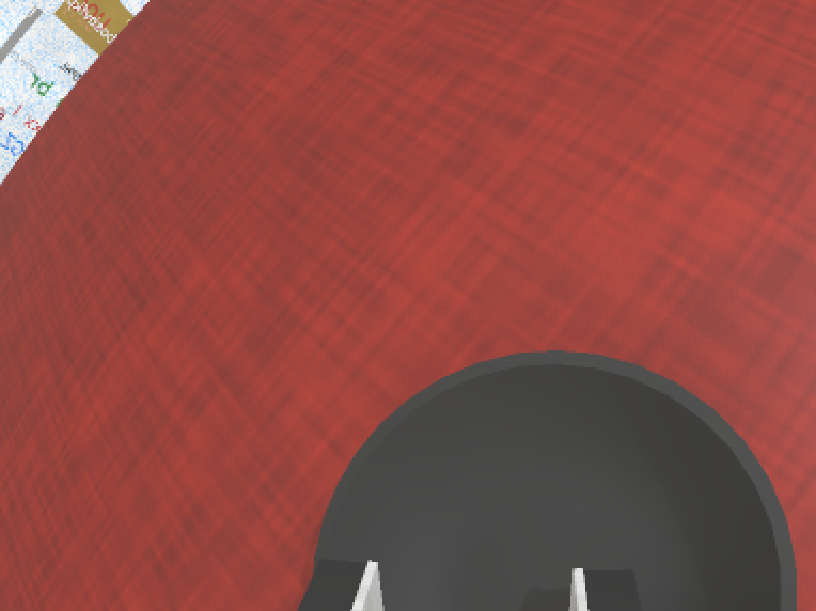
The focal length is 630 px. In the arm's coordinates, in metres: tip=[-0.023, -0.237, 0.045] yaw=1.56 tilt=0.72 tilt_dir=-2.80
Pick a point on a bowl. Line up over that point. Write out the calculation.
Bowl: pixel (505, 550)
Where the gripper would land if lowered vertically: (500, 597)
Offset right in the picture ≈ 0.001 m
Offset up in the picture ≈ 0.012 m
Picture right, in the arm's axes = (cos(yaw), sin(yaw)) = (cos(1.56), sin(1.56)) = (0.011, 1.000)
Picture up, in the arm's axes = (-sin(yaw), cos(yaw)) = (-1.000, 0.011)
Move = offset right × picture right + offset up × picture up = 0.001 × (0.011, 1.000) + 0.012 × (-1.000, 0.011) = (-0.012, 0.001) m
New position = tip + move = (-0.023, -0.237) + (-0.012, 0.001) = (-0.035, -0.236) m
Distance to move = √((-0.012)² + 0.001²) = 0.012 m
Lined up before moving (within 0.02 m)? 0.012 < 0.02, so yes
